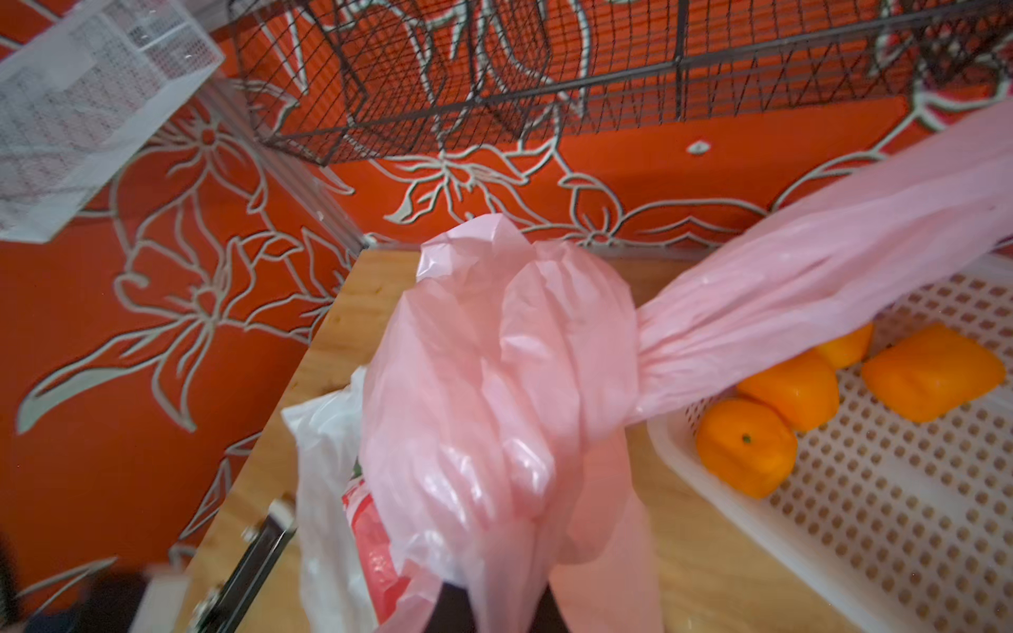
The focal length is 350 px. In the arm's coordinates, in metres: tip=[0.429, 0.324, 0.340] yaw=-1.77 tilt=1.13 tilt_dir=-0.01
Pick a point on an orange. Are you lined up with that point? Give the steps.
Orange: pixel (747, 447)
Where the gripper would land, going straight down: (622, 566)
Error right in the picture ≈ 0.122 m
Error up in the picture ≈ 0.075 m
Picture right, in the arm's axes = (cos(yaw), sin(yaw)) = (cos(-1.77), sin(-1.77)) = (-0.198, -0.980)
Picture up, in the arm's axes = (-sin(yaw), cos(yaw)) = (0.980, -0.198)
Move = error right × picture right + error up × picture up = 0.122 × (-0.198, -0.980) + 0.075 × (0.980, -0.198) = (0.049, -0.134) m
Target = tip + move = (0.429, 0.324) + (0.049, -0.134) = (0.478, 0.190) m
Length of the move = √(0.049² + (-0.134)²) = 0.143 m
Lined up (within 0.02 m)? 0.143 ≥ 0.02, so no
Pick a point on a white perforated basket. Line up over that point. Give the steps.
White perforated basket: pixel (888, 517)
Where the gripper would land, going straight down: (622, 566)
Error right in the picture ≈ 0.211 m
Error up in the picture ≈ 0.029 m
Picture right, in the arm's axes = (cos(yaw), sin(yaw)) = (cos(-1.77), sin(-1.77)) = (-0.198, -0.980)
Picture up, in the arm's axes = (-sin(yaw), cos(yaw)) = (0.980, -0.198)
Move = error right × picture right + error up × picture up = 0.211 × (-0.198, -0.980) + 0.029 × (0.980, -0.198) = (-0.013, -0.213) m
Target = tip + move = (0.429, 0.324) + (-0.013, -0.213) = (0.416, 0.111) m
Length of the move = √((-0.013)² + (-0.213)²) = 0.213 m
Lined up to begin with (within 0.02 m)? 0.213 ≥ 0.02, so no
